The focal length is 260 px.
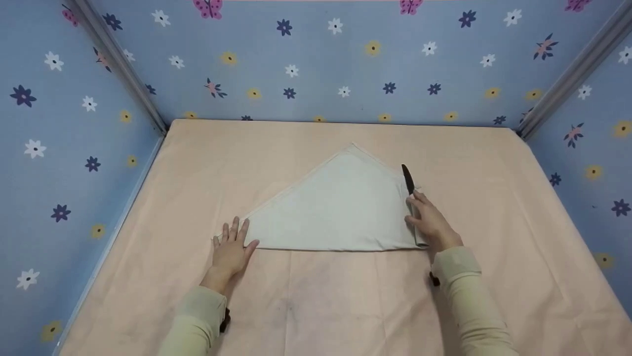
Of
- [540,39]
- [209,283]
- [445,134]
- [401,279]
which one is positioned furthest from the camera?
[445,134]

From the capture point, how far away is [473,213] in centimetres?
68.2

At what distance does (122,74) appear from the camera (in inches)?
27.15

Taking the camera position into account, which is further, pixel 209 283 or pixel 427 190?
pixel 427 190

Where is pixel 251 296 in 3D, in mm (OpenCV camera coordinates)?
(-152, 246, 553)

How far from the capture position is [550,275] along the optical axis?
1.918 feet

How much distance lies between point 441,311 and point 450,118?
1.934ft

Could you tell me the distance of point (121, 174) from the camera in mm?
726

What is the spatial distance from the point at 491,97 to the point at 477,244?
45.7 centimetres

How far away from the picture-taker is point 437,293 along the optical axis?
559mm

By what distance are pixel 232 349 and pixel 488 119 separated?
954mm

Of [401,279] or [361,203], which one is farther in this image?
[361,203]

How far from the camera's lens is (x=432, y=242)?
60.0cm

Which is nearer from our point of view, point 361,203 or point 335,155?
point 361,203

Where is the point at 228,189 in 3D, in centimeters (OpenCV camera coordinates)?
(-25.8, 2.1, 70.5)

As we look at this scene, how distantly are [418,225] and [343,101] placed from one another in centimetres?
43.2

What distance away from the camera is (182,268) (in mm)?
585

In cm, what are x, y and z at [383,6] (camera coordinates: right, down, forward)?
(14.0, -40.5, 60.3)

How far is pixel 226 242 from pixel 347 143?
0.444 metres

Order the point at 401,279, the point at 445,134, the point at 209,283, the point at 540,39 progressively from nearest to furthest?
1. the point at 209,283
2. the point at 401,279
3. the point at 540,39
4. the point at 445,134

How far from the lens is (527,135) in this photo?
2.829 feet

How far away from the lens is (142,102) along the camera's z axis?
30.37 inches

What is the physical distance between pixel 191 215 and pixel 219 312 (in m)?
0.291
